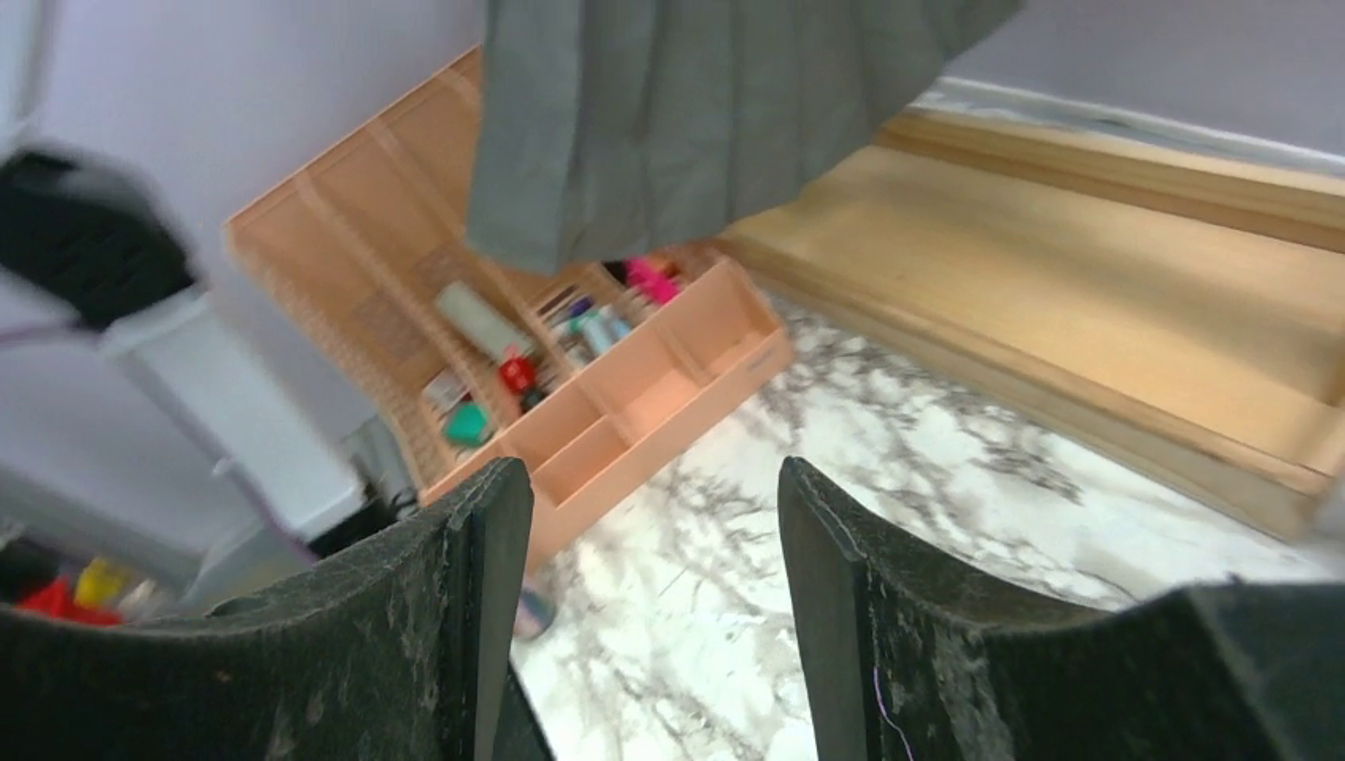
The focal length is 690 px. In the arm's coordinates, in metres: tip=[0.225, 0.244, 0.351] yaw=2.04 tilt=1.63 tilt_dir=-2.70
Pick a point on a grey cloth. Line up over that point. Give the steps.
Grey cloth: at (674, 107)
Spot straight below the gripper: below the image
Gap right in the image ≈ -0.023 m
Gap up in the image ≈ 0.344 m
Image right, in the arm's axes = (cos(yaw), sin(yaw)) = (cos(2.04), sin(2.04)) = (-0.452, 0.892)
Image up, in the arm's axes = (-sin(yaw), cos(yaw)) = (-0.892, -0.452)
Move = gap right · image right + gap up · image up = -0.023 · (-0.452, 0.892) + 0.344 · (-0.892, -0.452) = (-0.296, -0.176) m
New position = tip + move = (0.225, 0.244) + (-0.296, -0.176) = (-0.071, 0.068) m
Length of the move = √((-0.296)² + (-0.176)²) = 0.344 m
Lined up before moving (within 0.02 m)? 0.344 ≥ 0.02, so no
